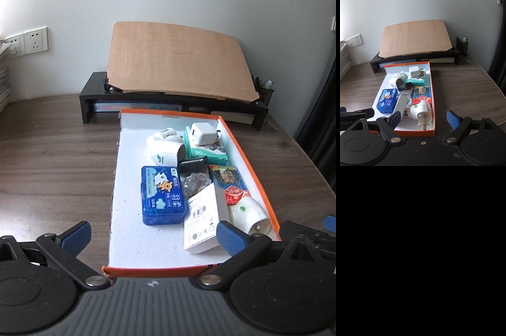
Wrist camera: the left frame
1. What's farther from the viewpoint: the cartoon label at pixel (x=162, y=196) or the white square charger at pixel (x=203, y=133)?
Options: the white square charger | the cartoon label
the white square charger
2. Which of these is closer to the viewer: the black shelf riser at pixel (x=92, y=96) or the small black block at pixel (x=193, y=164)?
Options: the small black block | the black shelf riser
the small black block
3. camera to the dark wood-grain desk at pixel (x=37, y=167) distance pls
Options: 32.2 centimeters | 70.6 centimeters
32.2 centimeters
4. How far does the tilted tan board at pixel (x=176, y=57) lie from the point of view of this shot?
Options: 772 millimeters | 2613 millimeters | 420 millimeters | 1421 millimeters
420 millimeters
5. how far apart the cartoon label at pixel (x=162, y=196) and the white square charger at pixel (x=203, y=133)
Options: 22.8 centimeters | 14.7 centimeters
14.7 centimeters
